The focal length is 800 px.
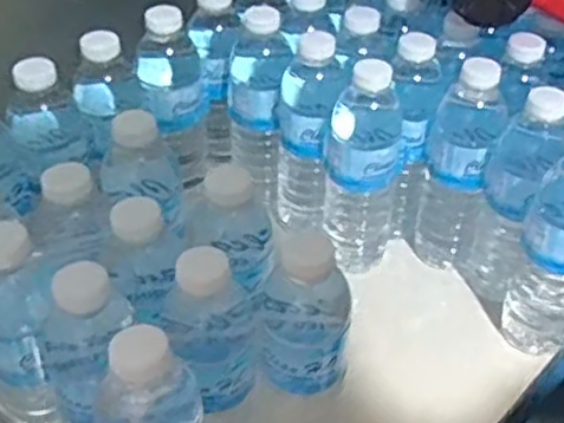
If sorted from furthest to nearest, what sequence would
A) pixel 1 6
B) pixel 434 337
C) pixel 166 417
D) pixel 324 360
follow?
pixel 1 6 > pixel 434 337 > pixel 324 360 > pixel 166 417

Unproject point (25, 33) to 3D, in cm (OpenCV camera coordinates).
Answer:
(-28.4, -19.7, 89.8)

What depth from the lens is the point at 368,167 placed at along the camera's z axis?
0.66 meters

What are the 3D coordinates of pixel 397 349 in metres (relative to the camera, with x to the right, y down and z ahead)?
(0.100, 0.119, 0.686)

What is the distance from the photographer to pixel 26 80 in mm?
628

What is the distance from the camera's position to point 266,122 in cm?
74.1

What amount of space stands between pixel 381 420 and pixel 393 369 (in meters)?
0.05

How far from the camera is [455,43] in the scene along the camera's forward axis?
715 millimetres

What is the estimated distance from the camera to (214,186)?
525 millimetres

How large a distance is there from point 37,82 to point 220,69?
0.605ft

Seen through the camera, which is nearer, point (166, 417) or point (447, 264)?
point (166, 417)

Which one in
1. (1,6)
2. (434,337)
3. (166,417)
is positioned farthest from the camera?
(1,6)

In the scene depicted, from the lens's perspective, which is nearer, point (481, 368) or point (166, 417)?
point (166, 417)

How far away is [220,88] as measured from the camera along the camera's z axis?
76.5 cm

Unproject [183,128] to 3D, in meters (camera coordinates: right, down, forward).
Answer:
(-0.093, -0.079, 0.760)

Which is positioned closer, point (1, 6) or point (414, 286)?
point (414, 286)

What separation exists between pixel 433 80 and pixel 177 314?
34.4 cm

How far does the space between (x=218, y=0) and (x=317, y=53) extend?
124mm

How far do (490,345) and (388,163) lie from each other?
186 millimetres

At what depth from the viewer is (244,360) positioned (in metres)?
0.51

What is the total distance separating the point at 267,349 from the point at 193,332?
48 millimetres

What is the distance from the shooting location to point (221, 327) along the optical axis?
1.657 feet

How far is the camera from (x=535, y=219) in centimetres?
59.9
